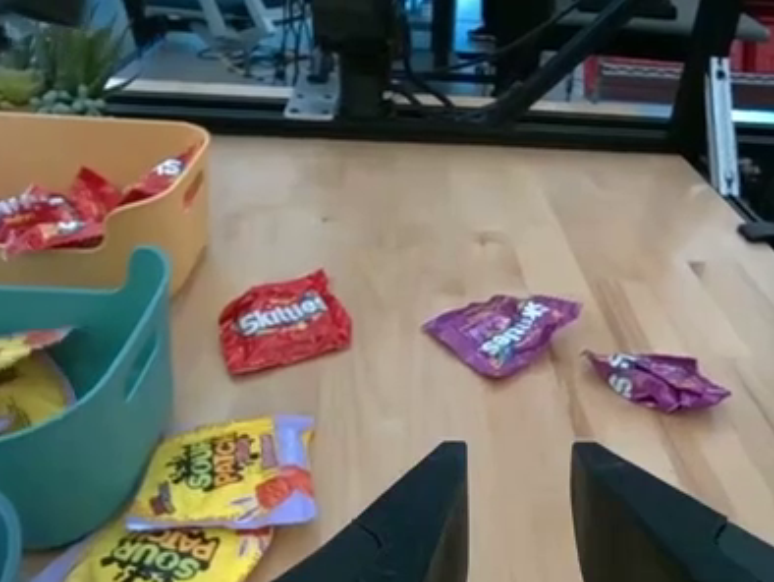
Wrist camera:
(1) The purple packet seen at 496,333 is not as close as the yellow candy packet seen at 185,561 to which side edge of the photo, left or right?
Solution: left
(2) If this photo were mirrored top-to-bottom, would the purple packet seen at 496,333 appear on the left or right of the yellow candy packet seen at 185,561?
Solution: right
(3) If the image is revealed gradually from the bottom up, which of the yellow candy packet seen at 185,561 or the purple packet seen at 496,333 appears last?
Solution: the purple packet
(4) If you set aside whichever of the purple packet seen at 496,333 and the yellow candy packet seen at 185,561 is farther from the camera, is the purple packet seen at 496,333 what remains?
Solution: no
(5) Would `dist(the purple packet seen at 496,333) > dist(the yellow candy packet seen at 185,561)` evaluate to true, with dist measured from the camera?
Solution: yes
